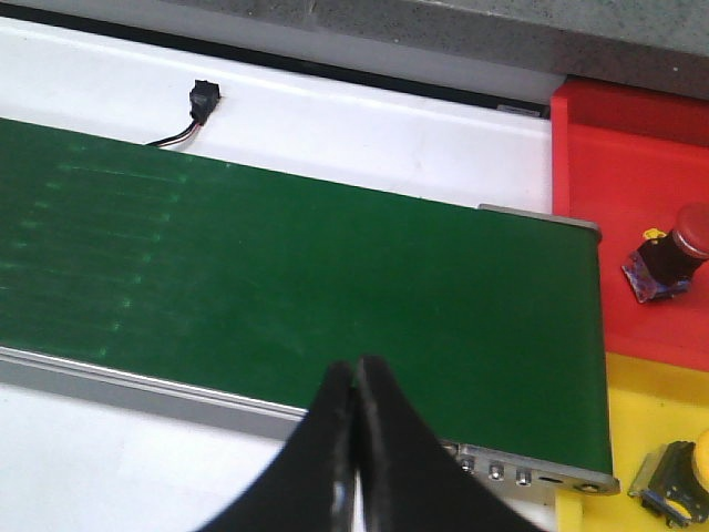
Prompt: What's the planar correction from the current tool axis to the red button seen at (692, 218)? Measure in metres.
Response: 0.210 m to the right / 0.030 m down

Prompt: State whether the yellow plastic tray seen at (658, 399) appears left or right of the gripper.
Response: right

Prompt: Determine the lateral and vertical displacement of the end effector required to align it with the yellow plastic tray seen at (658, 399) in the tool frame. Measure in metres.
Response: 0.196 m to the right / 0.144 m down

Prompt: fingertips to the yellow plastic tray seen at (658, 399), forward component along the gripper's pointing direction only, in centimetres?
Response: approximately 20.6 cm

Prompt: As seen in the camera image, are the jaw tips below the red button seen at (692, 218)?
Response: yes

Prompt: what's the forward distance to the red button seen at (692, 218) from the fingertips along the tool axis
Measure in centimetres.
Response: approximately 23.4 cm

